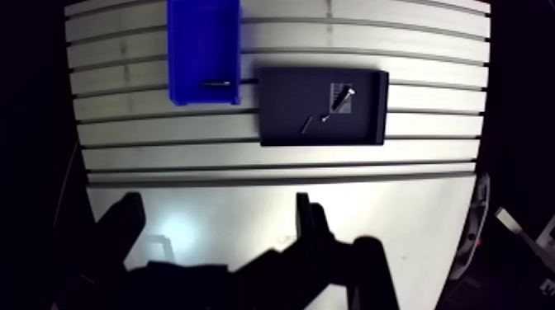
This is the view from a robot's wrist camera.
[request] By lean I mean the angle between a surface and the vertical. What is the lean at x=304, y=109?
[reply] 89 degrees.
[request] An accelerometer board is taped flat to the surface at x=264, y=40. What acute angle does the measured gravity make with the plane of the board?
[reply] 90 degrees.
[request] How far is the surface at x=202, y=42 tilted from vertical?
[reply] 88 degrees.
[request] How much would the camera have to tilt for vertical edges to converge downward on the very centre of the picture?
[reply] 17 degrees.
